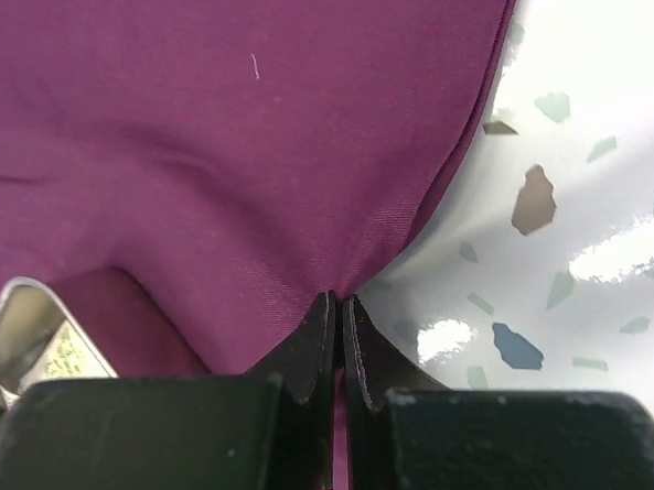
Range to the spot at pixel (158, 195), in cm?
19.4 cm.
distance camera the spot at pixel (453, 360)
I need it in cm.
16.5 cm.
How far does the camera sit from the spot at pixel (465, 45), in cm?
13.6 cm.
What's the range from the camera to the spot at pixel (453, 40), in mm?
137 mm.
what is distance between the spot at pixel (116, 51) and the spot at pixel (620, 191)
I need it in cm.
20.8 cm.
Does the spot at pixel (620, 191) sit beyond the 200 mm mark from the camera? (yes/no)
No.
